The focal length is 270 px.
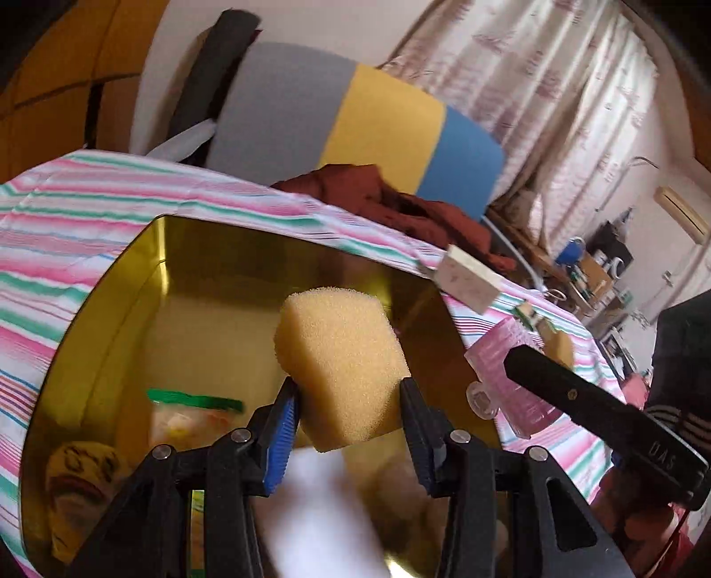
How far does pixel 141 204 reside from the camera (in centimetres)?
24.9

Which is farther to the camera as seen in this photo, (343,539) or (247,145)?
(247,145)

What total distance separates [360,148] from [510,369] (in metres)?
0.895

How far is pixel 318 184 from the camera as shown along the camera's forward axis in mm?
504

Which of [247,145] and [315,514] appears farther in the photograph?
[247,145]

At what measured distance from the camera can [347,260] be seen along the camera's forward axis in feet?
0.793

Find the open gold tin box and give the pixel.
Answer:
[107, 285]

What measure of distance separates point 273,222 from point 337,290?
22.8cm

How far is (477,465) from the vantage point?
0.065m

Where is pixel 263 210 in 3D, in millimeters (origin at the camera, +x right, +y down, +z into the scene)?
(-111, -131, 327)

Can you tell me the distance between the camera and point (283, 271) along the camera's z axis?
24.1 cm

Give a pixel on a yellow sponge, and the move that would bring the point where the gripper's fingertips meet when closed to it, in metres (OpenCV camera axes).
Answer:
[340,365], offset (-0.003, -0.012, -0.020)

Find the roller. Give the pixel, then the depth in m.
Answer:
(495,355), 0.119 m

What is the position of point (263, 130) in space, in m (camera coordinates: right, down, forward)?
(-0.272, -0.573, 0.699)

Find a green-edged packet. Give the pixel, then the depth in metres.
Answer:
(191, 409), 0.125 metres

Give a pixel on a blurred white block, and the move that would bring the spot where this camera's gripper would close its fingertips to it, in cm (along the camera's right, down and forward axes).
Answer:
[320,511], offset (-1.4, 6.7, -2.0)

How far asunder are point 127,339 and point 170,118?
1191mm

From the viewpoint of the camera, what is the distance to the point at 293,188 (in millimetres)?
482

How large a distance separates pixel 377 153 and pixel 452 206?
1.158ft

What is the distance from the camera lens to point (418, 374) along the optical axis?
0.804 feet

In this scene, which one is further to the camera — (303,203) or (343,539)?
(303,203)

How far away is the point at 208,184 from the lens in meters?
0.331
